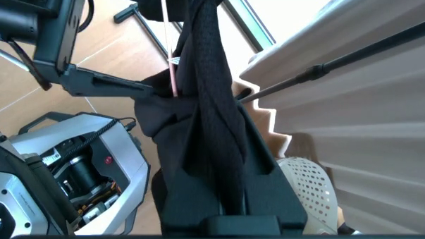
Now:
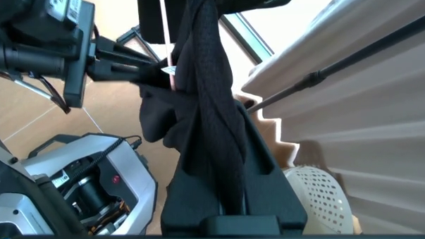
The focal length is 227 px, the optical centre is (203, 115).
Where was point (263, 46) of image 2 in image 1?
[265, 33]
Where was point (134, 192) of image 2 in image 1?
[126, 174]
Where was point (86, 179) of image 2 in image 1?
[78, 158]
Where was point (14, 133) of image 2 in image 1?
[4, 108]
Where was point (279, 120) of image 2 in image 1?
[274, 110]
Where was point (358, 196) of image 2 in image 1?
[345, 189]
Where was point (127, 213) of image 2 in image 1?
[118, 194]
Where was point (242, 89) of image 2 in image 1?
[240, 77]
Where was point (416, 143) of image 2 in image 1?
[409, 142]
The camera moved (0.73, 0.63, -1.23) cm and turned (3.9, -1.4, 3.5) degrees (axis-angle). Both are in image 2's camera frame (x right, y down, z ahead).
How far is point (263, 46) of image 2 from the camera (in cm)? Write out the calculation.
Same point in image 1: (265, 33)
Lens distortion: small
With the camera's turn undone = (265, 33) rotated by (-3.9, 1.4, -3.5) degrees = (265, 46)
Parallax in x = 265 − 263 = 2 px, too small to triangulate
Depth by eye ≈ 132.3 cm
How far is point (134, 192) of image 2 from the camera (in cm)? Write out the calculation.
Same point in image 1: (126, 174)
Lens distortion: small
With the camera's turn undone = (126, 174) rotated by (-3.9, 1.4, -3.5) degrees = (135, 195)
Parallax in y = 195 − 192 = 3 px, too small to triangulate
Depth by eye ≈ 96.8 cm
